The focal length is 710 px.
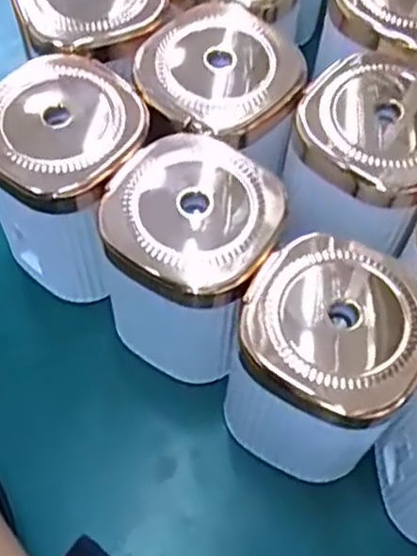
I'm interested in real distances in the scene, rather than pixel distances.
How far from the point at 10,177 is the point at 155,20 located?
86 millimetres

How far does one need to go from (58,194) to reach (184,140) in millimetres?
45

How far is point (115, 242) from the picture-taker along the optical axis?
0.224 metres

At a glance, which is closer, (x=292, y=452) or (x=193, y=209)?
(x=193, y=209)

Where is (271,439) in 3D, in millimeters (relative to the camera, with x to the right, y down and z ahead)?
(23, 59, 256)

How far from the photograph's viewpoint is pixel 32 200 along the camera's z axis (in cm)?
23.4

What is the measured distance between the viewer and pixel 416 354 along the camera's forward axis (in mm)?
200

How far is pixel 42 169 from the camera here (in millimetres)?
229

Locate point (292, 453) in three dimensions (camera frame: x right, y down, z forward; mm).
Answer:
(30, 64, 255)

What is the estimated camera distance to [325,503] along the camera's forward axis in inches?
10.32

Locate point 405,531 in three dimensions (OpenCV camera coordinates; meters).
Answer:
(0.069, 0.088, 0.243)

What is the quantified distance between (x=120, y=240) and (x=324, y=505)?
12.7cm

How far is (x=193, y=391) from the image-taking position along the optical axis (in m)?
0.273

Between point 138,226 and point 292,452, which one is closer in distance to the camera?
point 138,226

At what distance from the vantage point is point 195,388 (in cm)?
27.2

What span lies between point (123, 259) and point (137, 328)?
0.050 meters

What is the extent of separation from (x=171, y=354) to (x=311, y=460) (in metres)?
0.065

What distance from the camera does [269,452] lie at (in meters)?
0.258

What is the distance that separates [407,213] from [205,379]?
0.310ft

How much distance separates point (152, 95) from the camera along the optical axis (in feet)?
0.831
